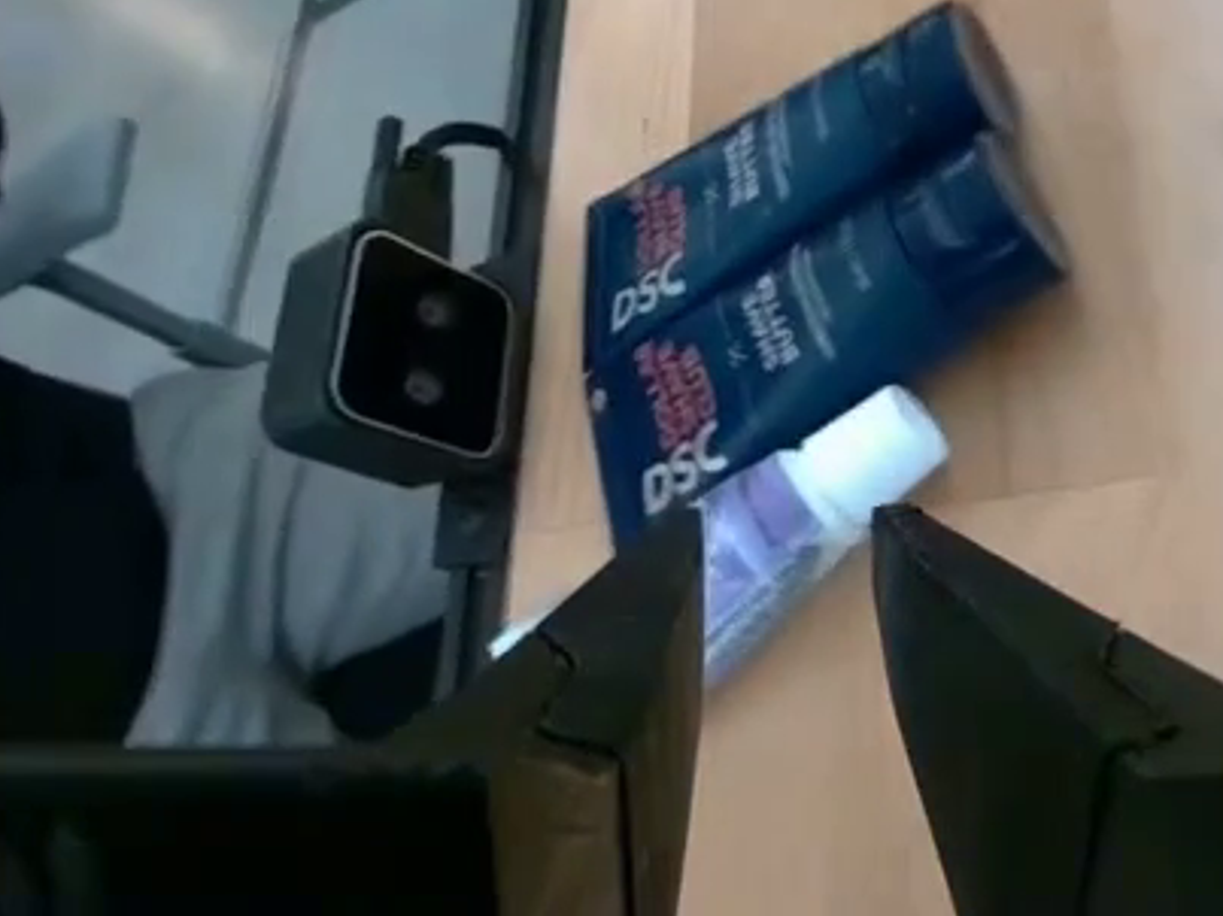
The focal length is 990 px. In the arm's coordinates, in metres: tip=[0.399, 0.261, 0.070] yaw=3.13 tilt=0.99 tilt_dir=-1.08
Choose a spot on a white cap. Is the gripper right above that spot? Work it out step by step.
White cap: pixel (872, 453)
Where the gripper would land: (996, 642)
Gap right in the picture ≈ -0.008 m
Gap up in the picture ≈ 0.027 m
Picture right, in the arm's axes = (cos(yaw), sin(yaw)) = (cos(3.13), sin(3.13)) = (-1.000, 0.012)
Picture up, in the arm's axes = (-sin(yaw), cos(yaw)) = (-0.012, -1.000)
Move = gap right × picture right + gap up × picture up = -0.008 × (-1.000, 0.012) + 0.027 × (-0.012, -1.000) = (0.008, -0.027) m
Goal = tip + move = (0.399, 0.261) + (0.008, -0.027) = (0.407, 0.234) m
Length of the move = √(0.008² + (-0.027)²) = 0.028 m
Lined up (within 0.02 m)? 0.028 ≥ 0.02, so no
